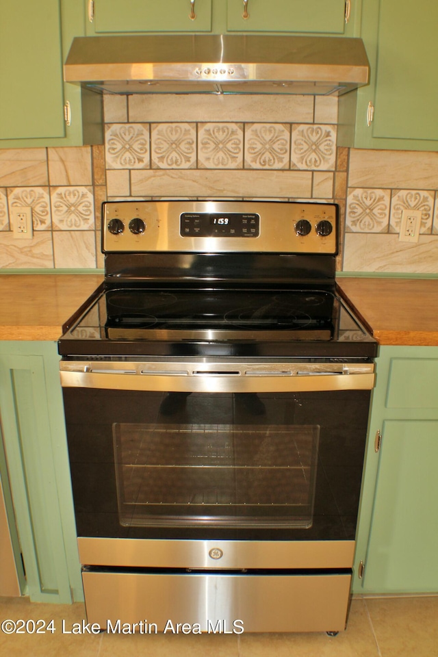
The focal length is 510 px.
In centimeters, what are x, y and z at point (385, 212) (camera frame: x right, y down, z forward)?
(59, -41, 180)

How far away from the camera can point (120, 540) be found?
1.38m

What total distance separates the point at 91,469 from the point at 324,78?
3.82 feet

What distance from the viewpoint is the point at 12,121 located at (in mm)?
1477

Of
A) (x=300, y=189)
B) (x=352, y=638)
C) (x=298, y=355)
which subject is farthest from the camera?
(x=300, y=189)

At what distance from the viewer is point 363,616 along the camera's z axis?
1.57 metres

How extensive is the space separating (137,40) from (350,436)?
1.18 m

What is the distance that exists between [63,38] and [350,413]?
1.28 meters

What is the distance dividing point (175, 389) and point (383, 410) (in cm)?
56

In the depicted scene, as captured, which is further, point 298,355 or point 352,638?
point 352,638

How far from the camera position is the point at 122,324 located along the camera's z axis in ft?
4.42

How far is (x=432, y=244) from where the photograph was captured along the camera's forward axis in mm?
1827

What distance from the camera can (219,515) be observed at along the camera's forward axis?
4.43 ft

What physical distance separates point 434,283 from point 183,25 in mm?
1138

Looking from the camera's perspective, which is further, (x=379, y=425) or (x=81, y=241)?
(x=81, y=241)

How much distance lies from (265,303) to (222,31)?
2.52 ft

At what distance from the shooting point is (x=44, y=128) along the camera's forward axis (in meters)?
1.48

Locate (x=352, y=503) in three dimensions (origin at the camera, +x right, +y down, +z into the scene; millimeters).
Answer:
(353, 464, 1354)

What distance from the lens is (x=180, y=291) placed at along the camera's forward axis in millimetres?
1656

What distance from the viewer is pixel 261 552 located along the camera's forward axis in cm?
138

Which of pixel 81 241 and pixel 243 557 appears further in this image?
pixel 81 241

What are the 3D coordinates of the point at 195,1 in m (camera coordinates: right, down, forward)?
(-0.06, -0.88, 1.38)

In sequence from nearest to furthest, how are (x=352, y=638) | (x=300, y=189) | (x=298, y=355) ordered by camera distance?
(x=298, y=355) → (x=352, y=638) → (x=300, y=189)
